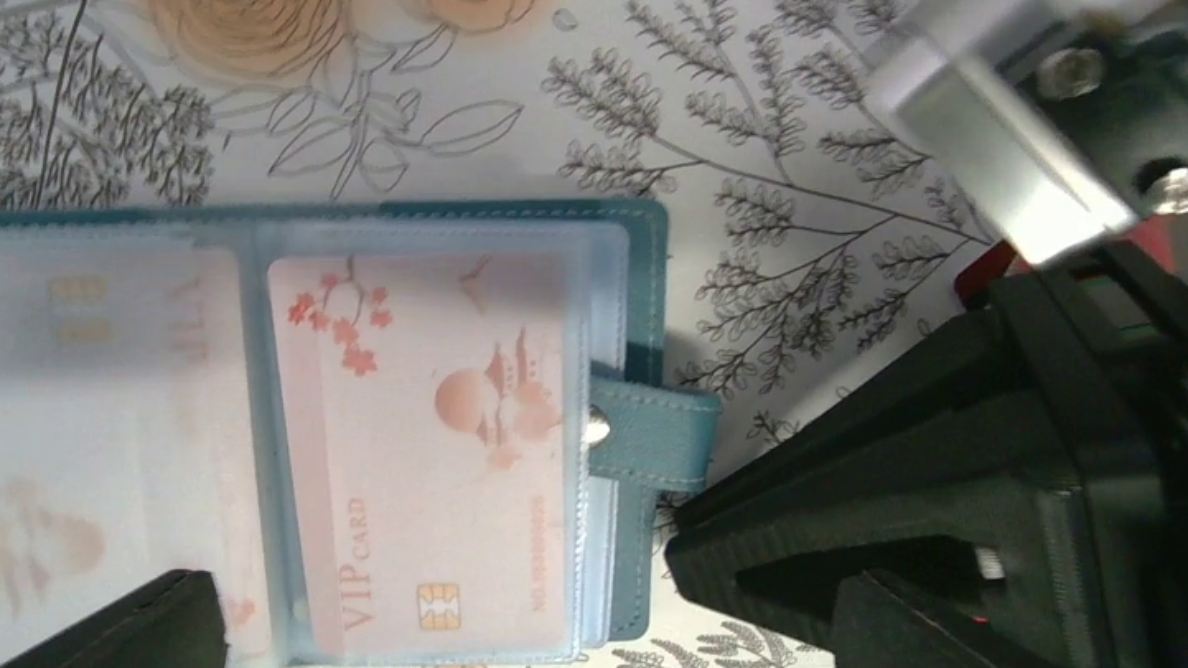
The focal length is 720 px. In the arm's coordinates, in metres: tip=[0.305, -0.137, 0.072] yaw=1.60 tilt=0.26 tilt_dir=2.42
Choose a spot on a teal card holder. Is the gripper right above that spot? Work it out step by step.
Teal card holder: pixel (648, 444)
Spot straight below the gripper: (489, 465)
Error right in the picture ≈ 0.033 m
Error up in the picture ≈ 0.001 m
Picture right, in the arm's axes = (cos(yaw), sin(yaw)) = (cos(1.60), sin(1.60)) = (-0.029, 1.000)
Picture up, in the arm's axes = (-sin(yaw), cos(yaw)) = (-1.000, -0.029)
Move = error right × picture right + error up × picture up = 0.033 × (-0.029, 1.000) + 0.001 × (-1.000, -0.029) = (-0.002, 0.033) m
Target = tip + move = (0.305, -0.137) + (-0.002, 0.033) = (0.303, -0.104) m
Length of the move = √((-0.002)² + 0.033²) = 0.033 m
Lined up (within 0.02 m)? 0.033 ≥ 0.02, so no
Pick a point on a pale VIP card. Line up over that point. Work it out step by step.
Pale VIP card: pixel (420, 337)
Spot straight below the gripper: (489, 465)
Error right in the picture ≈ -0.012 m
Error up in the picture ≈ 0.026 m
Picture right, in the arm's axes = (cos(yaw), sin(yaw)) = (cos(1.60), sin(1.60)) = (-0.029, 1.000)
Picture up, in the arm's axes = (-sin(yaw), cos(yaw)) = (-1.000, -0.029)
Move = error right × picture right + error up × picture up = -0.012 × (-0.029, 1.000) + 0.026 × (-1.000, -0.029) = (-0.026, -0.013) m
Target = tip + move = (0.305, -0.137) + (-0.026, -0.013) = (0.279, -0.150) m
Length of the move = √((-0.026)² + (-0.013)²) = 0.029 m
Lined up already (within 0.02 m)? 0.029 ≥ 0.02, so no
